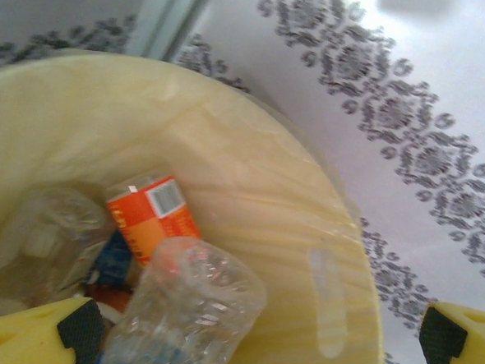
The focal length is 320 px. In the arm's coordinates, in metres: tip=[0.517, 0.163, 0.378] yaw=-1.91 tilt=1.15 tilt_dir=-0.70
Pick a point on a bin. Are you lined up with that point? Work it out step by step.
Bin: at (271, 204)
Going straight down, the gripper lands at: (117, 356)
Gap right in the image ≈ 0.095 m
Gap up in the image ≈ 0.125 m
Image right, in the arm's axes = (cos(yaw), sin(yaw)) = (cos(-1.91), sin(-1.91)) = (-0.333, -0.943)
Image up, in the arm's axes = (-sin(yaw), cos(yaw)) = (0.943, -0.333)
Move = gap right × image right + gap up × image up = 0.095 × (-0.333, -0.943) + 0.125 × (0.943, -0.333) = (0.086, -0.131) m
New position = tip + move = (0.517, 0.163) + (0.086, -0.131) = (0.603, 0.032) m
Length of the move = √(0.086² + (-0.131)²) = 0.157 m
Lined up (within 0.02 m)? 0.157 ≥ 0.02, so no
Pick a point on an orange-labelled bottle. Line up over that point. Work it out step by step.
Orange-labelled bottle: at (152, 216)
Going straight down, the gripper lands at: (117, 356)
Gap right in the image ≈ 0.011 m
Gap up in the image ≈ 0.104 m
Image right, in the arm's axes = (cos(yaw), sin(yaw)) = (cos(-1.91), sin(-1.91)) = (-0.333, -0.943)
Image up, in the arm's axes = (-sin(yaw), cos(yaw)) = (0.943, -0.333)
Move = gap right × image right + gap up × image up = 0.011 × (-0.333, -0.943) + 0.104 × (0.943, -0.333) = (0.094, -0.045) m
New position = tip + move = (0.517, 0.163) + (0.094, -0.045) = (0.611, 0.118) m
Length of the move = √(0.094² + (-0.045)²) = 0.104 m
Lined up to begin with (within 0.02 m)? 0.104 ≥ 0.02, so no
